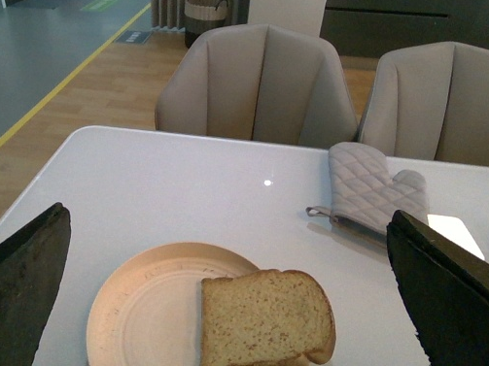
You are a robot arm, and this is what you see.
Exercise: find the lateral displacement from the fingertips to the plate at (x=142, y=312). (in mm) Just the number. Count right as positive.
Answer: -66
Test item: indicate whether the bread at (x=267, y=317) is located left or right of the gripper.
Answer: right
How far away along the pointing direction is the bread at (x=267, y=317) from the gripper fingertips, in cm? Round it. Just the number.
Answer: 18
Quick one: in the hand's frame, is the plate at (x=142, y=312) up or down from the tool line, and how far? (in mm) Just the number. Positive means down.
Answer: 338
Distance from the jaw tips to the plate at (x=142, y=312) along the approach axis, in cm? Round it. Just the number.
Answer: 22
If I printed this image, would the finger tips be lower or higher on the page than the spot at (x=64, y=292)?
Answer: higher
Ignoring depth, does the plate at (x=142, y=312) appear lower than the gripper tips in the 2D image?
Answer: yes
